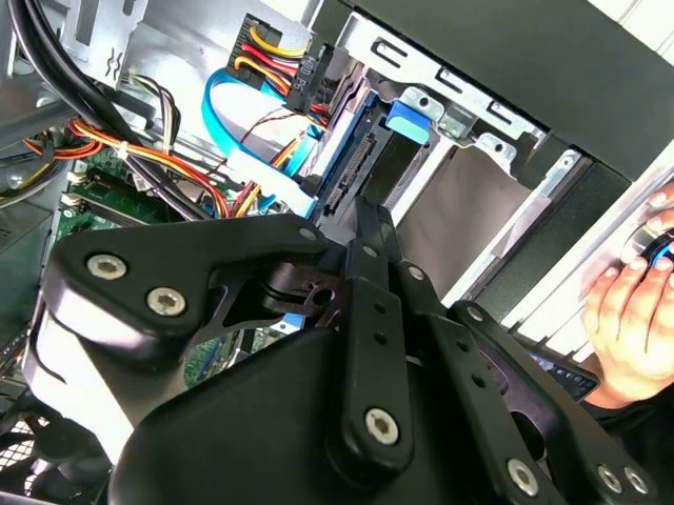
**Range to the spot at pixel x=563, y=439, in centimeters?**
about 9.0 cm

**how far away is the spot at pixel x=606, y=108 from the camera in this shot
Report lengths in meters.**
about 0.140 m

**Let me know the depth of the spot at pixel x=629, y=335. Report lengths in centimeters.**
about 36.8 cm

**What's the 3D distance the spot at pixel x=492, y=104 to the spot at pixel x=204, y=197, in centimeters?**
about 22.1 cm

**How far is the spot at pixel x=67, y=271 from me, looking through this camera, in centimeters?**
about 6.7 cm

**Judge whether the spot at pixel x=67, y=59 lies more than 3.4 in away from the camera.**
yes

